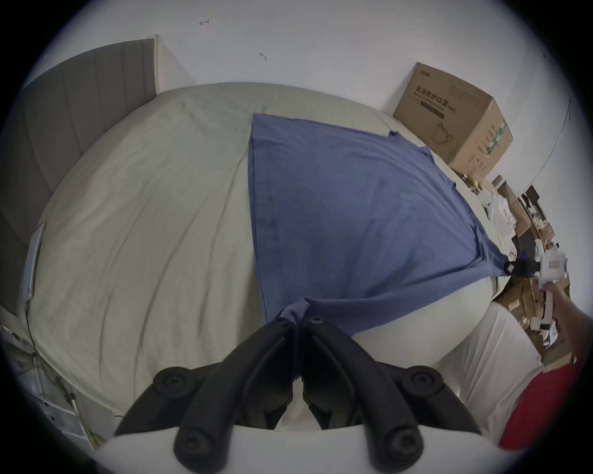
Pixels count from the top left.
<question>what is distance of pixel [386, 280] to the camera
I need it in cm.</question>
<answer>Its depth is about 18.1 cm.</answer>
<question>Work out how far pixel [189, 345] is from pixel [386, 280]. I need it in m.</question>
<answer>Best guess: 0.209 m.</answer>
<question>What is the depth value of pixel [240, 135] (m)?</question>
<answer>The camera is 0.292 m from pixel [240, 135].</answer>
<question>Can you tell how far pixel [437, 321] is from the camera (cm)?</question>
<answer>Somewhere near 17.1 cm.</answer>
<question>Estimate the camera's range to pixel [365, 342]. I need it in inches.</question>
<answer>It's about 6.0 in away.</answer>
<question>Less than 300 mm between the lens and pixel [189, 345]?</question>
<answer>yes</answer>
